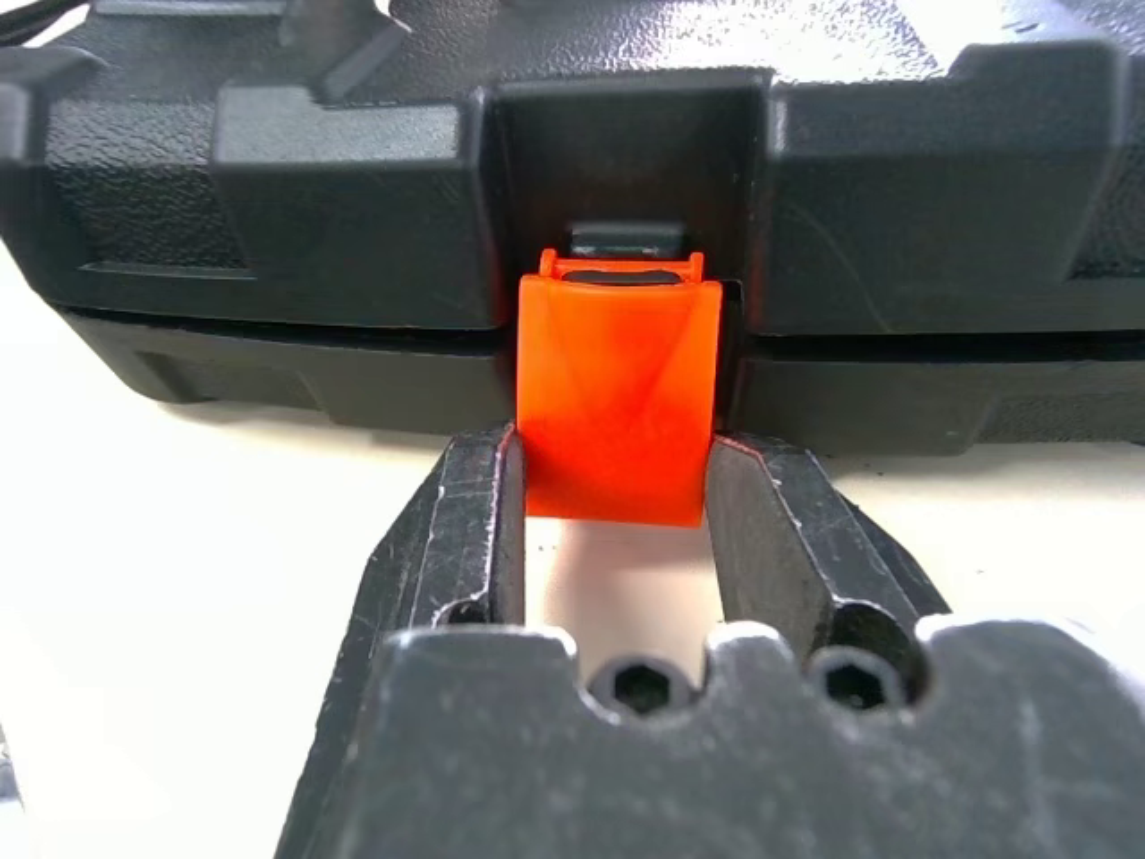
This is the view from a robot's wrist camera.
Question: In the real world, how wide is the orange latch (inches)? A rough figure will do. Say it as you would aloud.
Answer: One inch.

